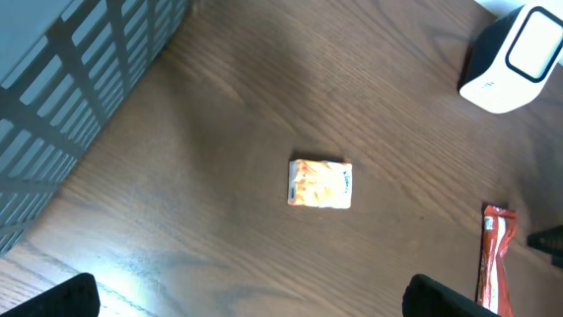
Q: Would you say the grey slatted basket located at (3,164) is less than 100 millimeters from the gripper's fingertips?
A: No
